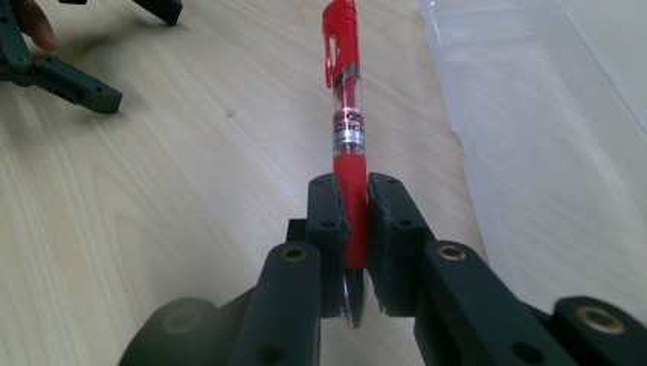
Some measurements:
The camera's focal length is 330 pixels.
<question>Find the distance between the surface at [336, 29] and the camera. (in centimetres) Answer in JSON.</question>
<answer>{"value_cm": 14.0}</answer>
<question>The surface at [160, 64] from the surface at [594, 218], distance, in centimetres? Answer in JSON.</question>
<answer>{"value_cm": 26.8}</answer>
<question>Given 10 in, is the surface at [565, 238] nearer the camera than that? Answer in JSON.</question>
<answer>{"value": true}</answer>
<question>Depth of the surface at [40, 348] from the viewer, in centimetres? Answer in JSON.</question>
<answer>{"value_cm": 13.7}</answer>
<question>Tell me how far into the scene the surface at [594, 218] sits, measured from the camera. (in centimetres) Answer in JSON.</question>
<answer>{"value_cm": 14.1}</answer>
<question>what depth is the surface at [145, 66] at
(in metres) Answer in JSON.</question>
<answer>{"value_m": 0.235}</answer>
